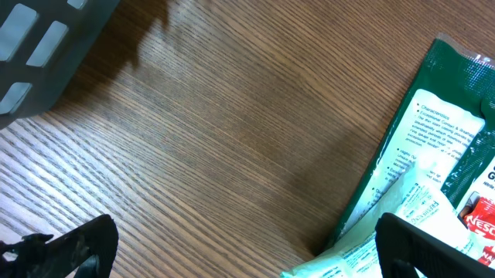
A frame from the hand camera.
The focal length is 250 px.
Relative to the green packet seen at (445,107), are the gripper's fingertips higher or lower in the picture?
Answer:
In the picture, the gripper's fingertips appear lower than the green packet seen at (445,107).
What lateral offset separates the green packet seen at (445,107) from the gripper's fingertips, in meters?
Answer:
About 0.141 m to the right.
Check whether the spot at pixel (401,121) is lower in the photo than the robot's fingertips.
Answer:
No.
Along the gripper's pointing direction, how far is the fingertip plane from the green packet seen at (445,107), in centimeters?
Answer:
9.9 cm forward.
